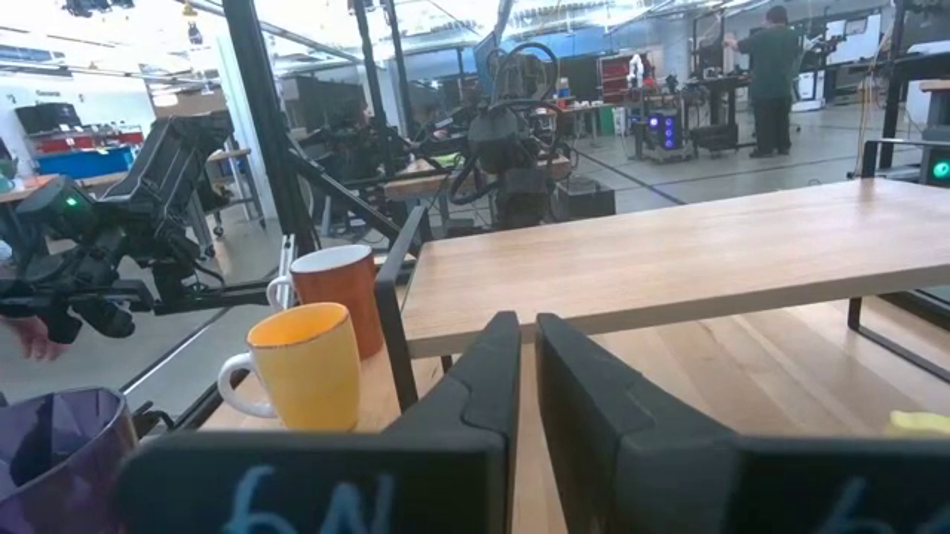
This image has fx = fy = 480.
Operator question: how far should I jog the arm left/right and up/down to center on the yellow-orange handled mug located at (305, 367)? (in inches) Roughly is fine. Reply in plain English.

For a straight-on approach to the yellow-orange handled mug located at (305, 367), shift the end effector 6 inches to the left and 6 inches down.

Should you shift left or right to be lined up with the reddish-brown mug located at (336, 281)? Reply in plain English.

In this image, the reddish-brown mug located at (336, 281) sits on the gripper's left.

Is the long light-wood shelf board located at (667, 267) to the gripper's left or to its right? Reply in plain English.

To grasp the long light-wood shelf board located at (667, 267), the jaws have to slide right.

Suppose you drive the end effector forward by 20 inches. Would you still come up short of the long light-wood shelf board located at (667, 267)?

Nope

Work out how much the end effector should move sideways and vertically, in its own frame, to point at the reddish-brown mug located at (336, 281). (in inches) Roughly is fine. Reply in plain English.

The sideways and vertical offset from the gripper's axis to the reddish-brown mug located at (336, 281) is 6 inches to the left and 5 inches down.

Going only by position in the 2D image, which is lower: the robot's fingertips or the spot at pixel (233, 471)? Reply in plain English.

In the 2D image, the spot at pixel (233, 471) appears lower than the robot's fingertips.

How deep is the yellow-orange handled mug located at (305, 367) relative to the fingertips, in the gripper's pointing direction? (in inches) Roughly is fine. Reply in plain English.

The axial distance from the jaws to the yellow-orange handled mug located at (305, 367) is 9 inches.

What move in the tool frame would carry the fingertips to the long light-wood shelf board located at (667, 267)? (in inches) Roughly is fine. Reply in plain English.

In the end effector's frame, the offset from the fingertips to the long light-wood shelf board located at (667, 267) is 4 inches to the right, 2 inches down and 7 inches forward.

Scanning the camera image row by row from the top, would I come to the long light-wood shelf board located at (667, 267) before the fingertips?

Yep.

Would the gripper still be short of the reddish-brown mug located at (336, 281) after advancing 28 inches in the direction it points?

Nope

